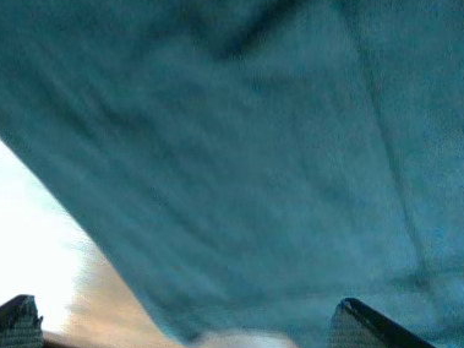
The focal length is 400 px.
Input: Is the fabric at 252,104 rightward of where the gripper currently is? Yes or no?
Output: Yes.
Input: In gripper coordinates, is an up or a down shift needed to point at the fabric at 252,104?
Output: up
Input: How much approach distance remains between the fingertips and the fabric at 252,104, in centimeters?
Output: 9
